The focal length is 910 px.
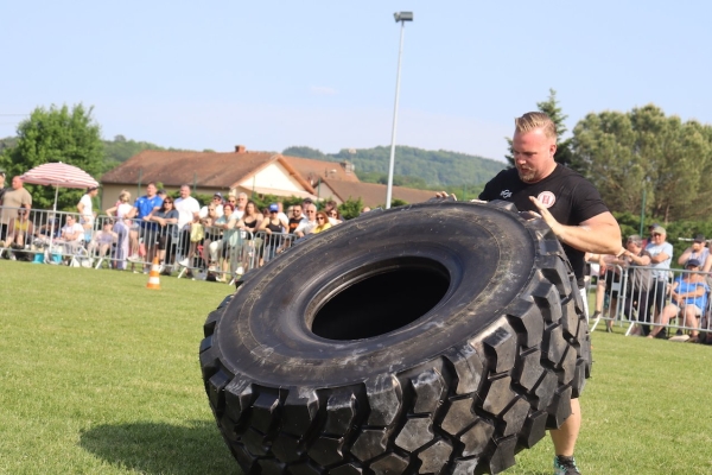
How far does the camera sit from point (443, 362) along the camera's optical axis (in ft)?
11.3

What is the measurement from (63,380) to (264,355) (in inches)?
110

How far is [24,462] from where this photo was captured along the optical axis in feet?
13.3

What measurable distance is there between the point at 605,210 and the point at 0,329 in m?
5.74

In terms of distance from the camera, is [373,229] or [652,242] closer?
[373,229]

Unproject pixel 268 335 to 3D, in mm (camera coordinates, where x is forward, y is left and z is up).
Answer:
(4062, 390, -437)

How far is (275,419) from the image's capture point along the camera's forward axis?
3.62 meters

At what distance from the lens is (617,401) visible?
7402mm

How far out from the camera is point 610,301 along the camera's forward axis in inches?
621

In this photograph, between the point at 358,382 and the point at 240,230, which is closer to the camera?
the point at 358,382

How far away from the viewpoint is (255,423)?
3695 millimetres

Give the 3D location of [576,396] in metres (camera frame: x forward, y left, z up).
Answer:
(3.96, -0.96, -0.69)

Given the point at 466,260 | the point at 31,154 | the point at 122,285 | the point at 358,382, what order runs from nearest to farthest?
the point at 358,382 → the point at 466,260 → the point at 122,285 → the point at 31,154

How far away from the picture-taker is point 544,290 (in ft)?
12.1

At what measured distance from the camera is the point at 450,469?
3.50m

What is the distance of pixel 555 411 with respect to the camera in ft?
12.3

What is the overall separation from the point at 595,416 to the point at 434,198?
2628mm

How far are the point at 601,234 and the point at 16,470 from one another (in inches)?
116

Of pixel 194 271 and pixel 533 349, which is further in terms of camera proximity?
pixel 194 271

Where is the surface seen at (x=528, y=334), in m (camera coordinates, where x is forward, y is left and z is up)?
(3.56, -0.68, -0.38)

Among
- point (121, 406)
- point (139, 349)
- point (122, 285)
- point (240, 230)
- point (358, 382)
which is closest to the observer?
point (358, 382)

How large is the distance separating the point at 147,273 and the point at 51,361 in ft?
40.8

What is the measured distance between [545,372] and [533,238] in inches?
27.1
